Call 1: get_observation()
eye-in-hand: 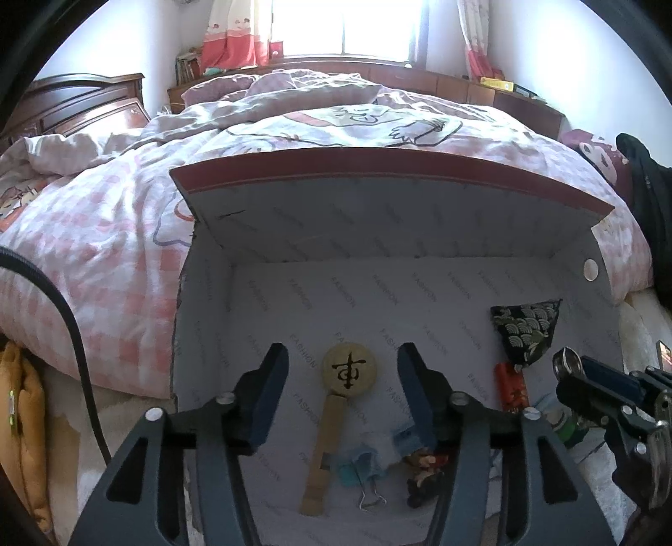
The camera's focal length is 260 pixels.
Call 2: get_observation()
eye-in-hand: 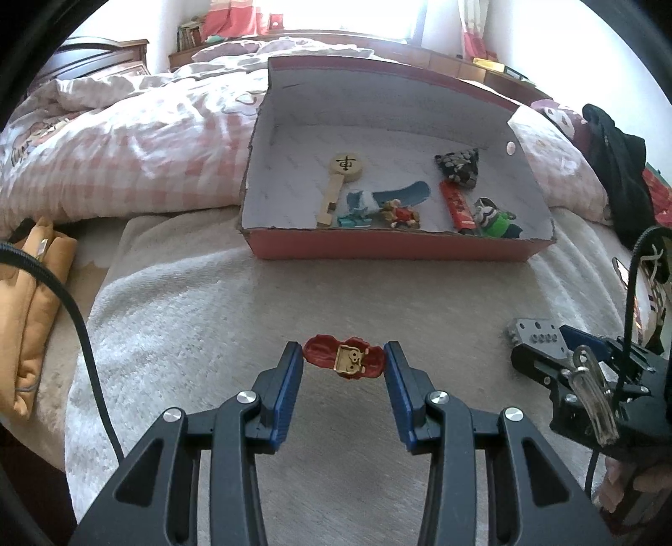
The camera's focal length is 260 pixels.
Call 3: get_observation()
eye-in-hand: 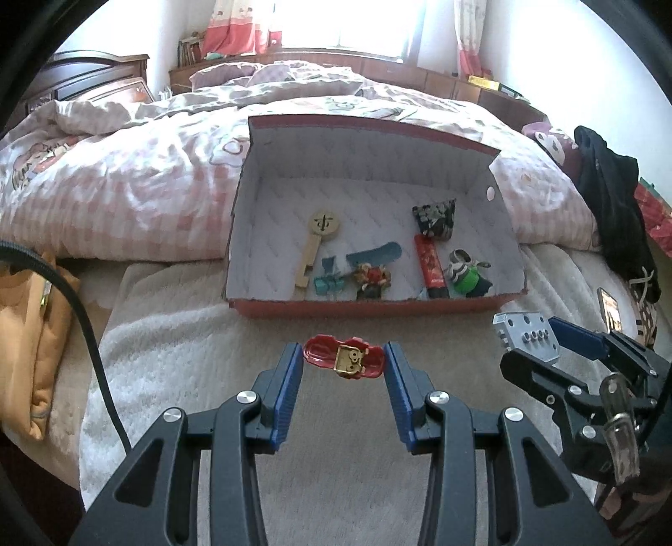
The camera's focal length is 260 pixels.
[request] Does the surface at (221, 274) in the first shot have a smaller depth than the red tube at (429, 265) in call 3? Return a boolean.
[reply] True
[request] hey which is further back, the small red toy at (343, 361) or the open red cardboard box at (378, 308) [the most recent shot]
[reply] The open red cardboard box.
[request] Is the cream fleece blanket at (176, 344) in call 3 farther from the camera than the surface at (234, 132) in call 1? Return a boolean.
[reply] False
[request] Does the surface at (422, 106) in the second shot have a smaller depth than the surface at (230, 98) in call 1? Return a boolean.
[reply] True
